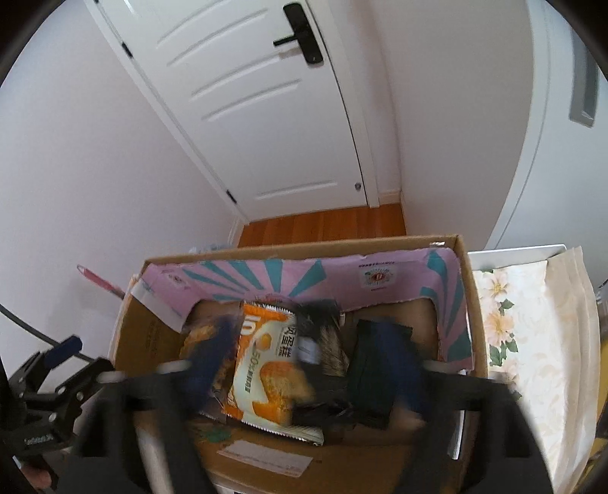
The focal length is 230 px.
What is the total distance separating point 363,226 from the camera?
121.1 cm

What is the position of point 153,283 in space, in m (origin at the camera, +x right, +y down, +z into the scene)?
(-0.180, 0.029, 0.235)

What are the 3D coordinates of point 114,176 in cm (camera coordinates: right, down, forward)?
(-74.1, -32.2, 64.3)

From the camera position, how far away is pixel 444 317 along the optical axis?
159 millimetres

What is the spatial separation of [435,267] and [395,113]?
2.880 feet

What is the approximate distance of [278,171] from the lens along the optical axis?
1.128 m

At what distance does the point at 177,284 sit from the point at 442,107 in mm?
460

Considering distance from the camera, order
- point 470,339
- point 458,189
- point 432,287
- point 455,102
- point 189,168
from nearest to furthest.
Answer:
point 470,339 → point 432,287 → point 455,102 → point 458,189 → point 189,168

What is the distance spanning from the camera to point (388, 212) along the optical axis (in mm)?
1200

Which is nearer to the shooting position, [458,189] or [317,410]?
[317,410]

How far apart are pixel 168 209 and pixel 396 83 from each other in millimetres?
1051

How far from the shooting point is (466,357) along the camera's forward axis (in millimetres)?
101

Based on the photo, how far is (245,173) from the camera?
114.9 cm

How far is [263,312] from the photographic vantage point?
0.218 meters

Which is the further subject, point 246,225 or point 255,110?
point 246,225

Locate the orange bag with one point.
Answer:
[269, 361]

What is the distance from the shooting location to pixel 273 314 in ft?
0.697

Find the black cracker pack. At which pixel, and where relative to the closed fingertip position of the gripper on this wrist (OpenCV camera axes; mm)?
[322,338], offset (14, 29, 56)

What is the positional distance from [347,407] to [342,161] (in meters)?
1.058

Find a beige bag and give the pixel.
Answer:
(566, 323)

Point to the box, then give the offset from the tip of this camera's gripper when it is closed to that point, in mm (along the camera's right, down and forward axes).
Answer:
[471, 304], offset (93, -11, -24)
